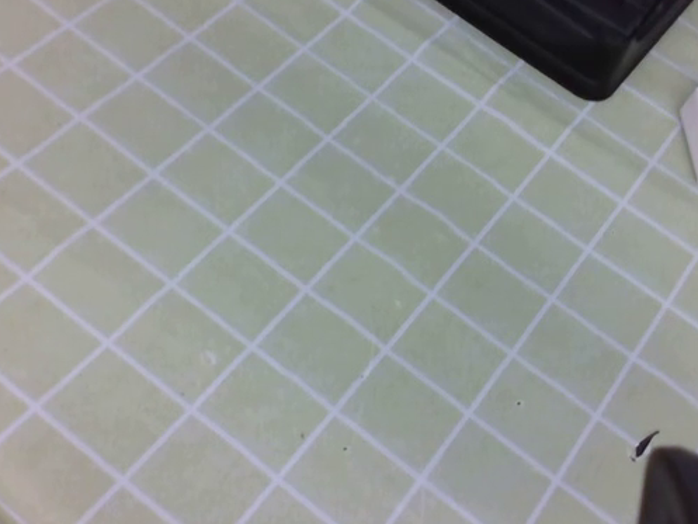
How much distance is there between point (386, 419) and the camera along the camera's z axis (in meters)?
0.38

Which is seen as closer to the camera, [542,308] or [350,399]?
[350,399]

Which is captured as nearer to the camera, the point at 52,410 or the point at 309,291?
the point at 52,410

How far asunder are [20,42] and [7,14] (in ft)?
0.07

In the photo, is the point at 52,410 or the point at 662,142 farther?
the point at 662,142

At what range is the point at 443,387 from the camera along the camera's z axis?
1.302ft

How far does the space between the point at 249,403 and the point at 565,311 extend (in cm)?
16.7

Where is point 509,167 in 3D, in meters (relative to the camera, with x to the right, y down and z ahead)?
(0.088, -0.052, 0.469)

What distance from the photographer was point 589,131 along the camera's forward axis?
493mm

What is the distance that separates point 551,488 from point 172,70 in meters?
0.29

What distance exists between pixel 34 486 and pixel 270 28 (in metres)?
0.28

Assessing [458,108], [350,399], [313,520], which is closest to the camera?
[313,520]

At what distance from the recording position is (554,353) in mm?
416

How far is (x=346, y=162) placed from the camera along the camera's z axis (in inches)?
17.81

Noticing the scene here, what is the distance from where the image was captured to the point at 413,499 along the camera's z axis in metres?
0.37

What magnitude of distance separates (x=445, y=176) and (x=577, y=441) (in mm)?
155

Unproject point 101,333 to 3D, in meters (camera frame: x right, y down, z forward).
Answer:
(-0.110, 0.032, 0.382)

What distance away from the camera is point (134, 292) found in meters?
0.40

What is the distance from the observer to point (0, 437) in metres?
0.35

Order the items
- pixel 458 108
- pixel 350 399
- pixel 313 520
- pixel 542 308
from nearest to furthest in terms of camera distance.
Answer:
pixel 313 520 < pixel 350 399 < pixel 542 308 < pixel 458 108

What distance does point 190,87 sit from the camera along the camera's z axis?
0.46m

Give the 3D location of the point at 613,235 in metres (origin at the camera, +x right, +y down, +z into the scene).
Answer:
(0.142, -0.014, 0.458)

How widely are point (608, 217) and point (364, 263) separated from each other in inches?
5.60
